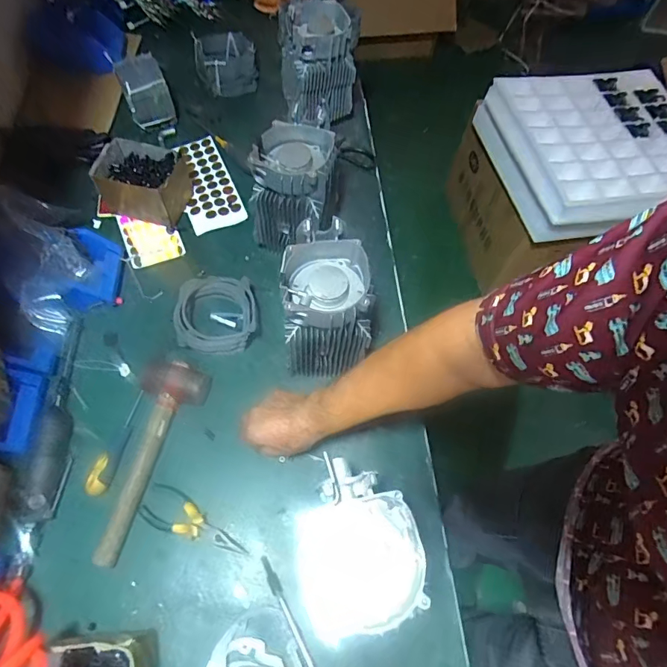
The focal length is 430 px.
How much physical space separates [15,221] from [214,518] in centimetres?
53.1

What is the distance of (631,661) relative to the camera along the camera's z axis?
0.293 metres

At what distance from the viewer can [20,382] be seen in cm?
61.9

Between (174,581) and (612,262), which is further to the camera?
(174,581)

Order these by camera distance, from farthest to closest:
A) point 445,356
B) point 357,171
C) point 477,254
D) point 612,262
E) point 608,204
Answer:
point 477,254 > point 608,204 > point 357,171 > point 445,356 > point 612,262

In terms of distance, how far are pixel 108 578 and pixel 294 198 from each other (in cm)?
58.8

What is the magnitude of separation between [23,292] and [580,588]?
0.772m

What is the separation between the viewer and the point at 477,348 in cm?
37.7

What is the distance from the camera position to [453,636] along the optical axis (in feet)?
1.822

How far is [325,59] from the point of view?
81.3 centimetres

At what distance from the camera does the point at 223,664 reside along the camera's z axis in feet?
1.702

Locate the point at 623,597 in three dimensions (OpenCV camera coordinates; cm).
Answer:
(20.0, 18.2, 29.7)

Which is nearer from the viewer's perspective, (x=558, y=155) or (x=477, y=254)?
(x=558, y=155)

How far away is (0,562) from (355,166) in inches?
34.52

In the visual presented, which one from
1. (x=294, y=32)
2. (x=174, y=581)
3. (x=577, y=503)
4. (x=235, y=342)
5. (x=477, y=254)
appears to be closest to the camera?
(x=577, y=503)

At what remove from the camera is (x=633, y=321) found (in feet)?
0.763

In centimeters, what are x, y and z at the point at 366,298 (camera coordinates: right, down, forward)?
(4.1, -4.4, 53.5)

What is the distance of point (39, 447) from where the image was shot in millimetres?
598

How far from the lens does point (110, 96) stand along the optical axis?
0.922 metres

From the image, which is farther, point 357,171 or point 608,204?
point 608,204

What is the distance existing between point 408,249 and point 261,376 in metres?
1.195

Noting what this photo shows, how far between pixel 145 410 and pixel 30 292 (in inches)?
9.42

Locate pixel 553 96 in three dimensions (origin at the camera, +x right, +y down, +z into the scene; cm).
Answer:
(65.4, -70.3, 127.7)
